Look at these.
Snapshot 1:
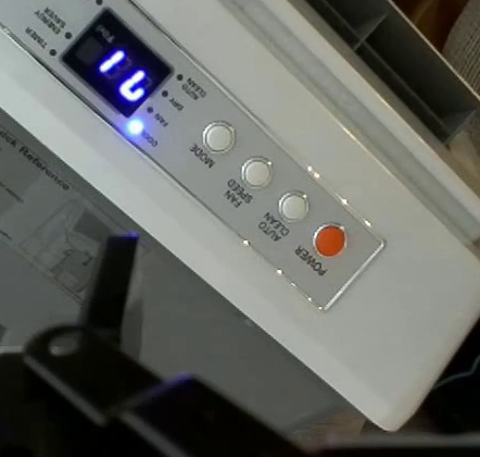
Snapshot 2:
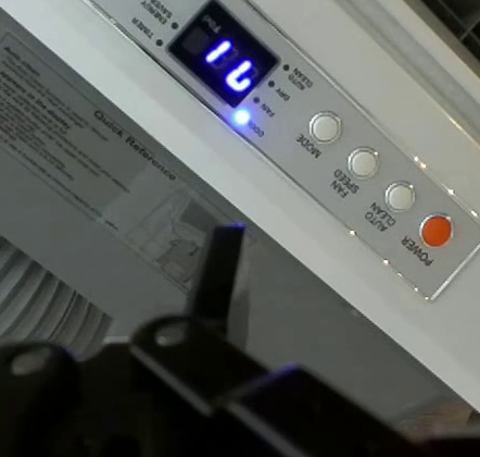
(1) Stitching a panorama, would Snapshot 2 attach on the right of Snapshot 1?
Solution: No
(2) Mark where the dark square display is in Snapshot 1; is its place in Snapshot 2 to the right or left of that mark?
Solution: Right
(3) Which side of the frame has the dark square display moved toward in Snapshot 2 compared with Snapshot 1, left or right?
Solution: Right
